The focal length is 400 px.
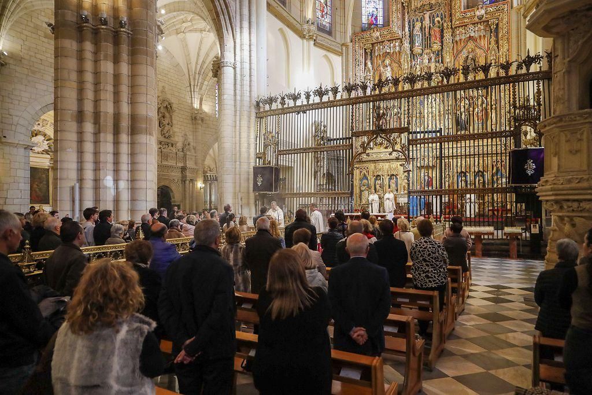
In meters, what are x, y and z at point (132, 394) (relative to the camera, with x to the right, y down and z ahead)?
(-0.71, 0.85, 1.72)

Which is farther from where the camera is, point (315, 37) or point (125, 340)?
point (315, 37)

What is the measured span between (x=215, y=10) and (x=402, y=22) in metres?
13.3

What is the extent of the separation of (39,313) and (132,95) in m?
9.71

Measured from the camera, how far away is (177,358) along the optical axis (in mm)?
2578

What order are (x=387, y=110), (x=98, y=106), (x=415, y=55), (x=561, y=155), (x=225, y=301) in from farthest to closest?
1. (x=415, y=55)
2. (x=387, y=110)
3. (x=98, y=106)
4. (x=561, y=155)
5. (x=225, y=301)

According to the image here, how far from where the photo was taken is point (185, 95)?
24.4m

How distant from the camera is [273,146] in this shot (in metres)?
16.9

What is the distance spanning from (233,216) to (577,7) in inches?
343

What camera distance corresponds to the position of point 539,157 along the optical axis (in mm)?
10742

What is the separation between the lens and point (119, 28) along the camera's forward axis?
410 inches

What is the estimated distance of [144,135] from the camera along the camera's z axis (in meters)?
10.8

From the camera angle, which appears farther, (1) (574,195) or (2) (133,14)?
(2) (133,14)

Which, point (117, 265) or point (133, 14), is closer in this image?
point (117, 265)

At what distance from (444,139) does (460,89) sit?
1671mm

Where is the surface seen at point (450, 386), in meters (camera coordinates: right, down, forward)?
(1.48, 1.81, 3.80)

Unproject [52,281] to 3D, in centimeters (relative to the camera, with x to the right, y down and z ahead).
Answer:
(-216, 75, 351)

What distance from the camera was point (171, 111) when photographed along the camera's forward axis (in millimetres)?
23000

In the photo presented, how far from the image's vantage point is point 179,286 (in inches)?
104

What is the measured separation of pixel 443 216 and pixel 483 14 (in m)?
13.6

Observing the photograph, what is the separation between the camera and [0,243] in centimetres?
236

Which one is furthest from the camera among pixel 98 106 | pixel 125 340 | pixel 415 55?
pixel 415 55

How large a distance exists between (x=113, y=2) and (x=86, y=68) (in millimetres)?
1955
